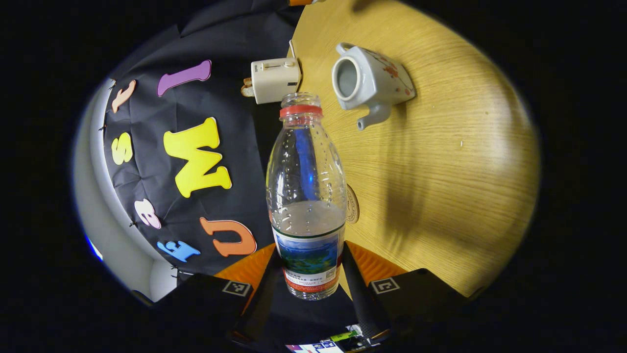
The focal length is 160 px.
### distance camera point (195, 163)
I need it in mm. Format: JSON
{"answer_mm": 528}

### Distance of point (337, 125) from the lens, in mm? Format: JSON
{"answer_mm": 280}

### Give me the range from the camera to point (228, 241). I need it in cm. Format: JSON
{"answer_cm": 66.4}

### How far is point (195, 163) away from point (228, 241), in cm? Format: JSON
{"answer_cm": 46.8}

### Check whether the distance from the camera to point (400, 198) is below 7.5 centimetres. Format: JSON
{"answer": false}

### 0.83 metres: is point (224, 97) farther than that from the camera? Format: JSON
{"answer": false}

